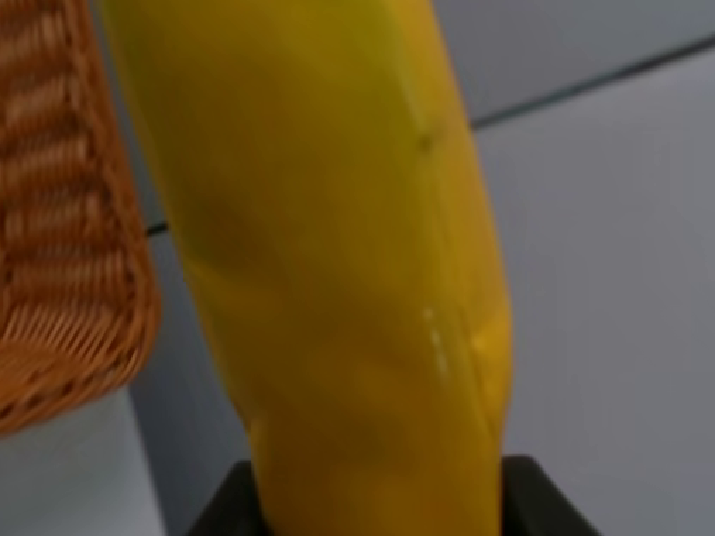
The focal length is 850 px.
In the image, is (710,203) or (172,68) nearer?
(172,68)

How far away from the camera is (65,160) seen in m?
0.39

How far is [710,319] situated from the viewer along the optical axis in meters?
0.45

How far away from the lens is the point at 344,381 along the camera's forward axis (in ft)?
0.28

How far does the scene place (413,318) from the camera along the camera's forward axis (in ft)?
0.27

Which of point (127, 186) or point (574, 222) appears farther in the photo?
point (574, 222)

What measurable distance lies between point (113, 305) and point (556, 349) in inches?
9.55

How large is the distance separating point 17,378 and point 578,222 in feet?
0.94

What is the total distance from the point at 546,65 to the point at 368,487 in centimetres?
39.3

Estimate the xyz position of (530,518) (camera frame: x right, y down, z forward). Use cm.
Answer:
(2.0, 2.9, 9.8)

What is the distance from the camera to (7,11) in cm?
38.6

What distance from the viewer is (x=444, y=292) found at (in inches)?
3.26

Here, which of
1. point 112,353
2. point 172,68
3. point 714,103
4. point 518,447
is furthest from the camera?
point 518,447

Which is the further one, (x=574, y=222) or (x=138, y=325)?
(x=574, y=222)

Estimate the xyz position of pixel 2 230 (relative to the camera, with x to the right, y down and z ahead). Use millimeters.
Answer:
(-166, -17, 401)

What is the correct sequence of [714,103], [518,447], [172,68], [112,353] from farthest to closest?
[518,447]
[714,103]
[112,353]
[172,68]

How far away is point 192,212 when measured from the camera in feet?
0.27

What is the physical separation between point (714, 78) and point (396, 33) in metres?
0.39

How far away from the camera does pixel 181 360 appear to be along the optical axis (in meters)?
0.62

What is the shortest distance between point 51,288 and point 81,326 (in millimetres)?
28

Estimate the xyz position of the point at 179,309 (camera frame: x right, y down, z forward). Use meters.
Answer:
(-0.127, 0.030, 0.608)

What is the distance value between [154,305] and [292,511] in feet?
1.03

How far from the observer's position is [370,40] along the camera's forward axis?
75 mm
